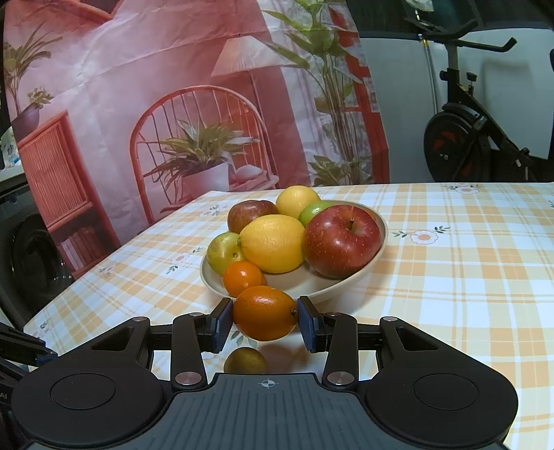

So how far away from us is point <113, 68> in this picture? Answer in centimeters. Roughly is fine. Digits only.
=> 51
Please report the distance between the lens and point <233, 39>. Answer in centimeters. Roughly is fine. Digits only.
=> 60
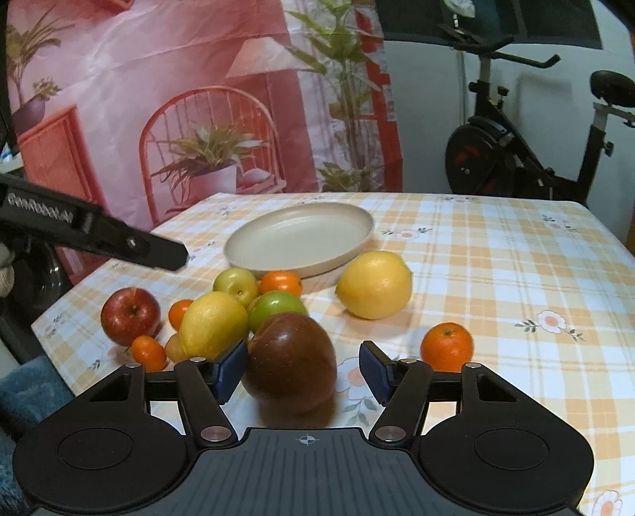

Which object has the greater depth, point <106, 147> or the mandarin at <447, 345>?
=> point <106, 147>
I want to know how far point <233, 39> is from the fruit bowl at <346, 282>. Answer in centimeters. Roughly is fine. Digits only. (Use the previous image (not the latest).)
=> 78
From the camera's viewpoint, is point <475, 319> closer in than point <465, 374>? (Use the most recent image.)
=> No.
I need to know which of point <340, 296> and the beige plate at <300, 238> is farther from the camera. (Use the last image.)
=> beige plate at <300, 238>
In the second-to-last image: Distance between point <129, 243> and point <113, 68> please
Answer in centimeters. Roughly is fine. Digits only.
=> 51
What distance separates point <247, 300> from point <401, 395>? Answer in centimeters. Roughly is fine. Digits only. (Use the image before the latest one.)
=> 10
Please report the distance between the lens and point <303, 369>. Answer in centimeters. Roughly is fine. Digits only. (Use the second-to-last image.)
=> 15
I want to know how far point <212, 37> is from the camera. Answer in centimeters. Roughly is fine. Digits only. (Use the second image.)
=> 60
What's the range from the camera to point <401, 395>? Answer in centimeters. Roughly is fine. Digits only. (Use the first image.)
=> 4
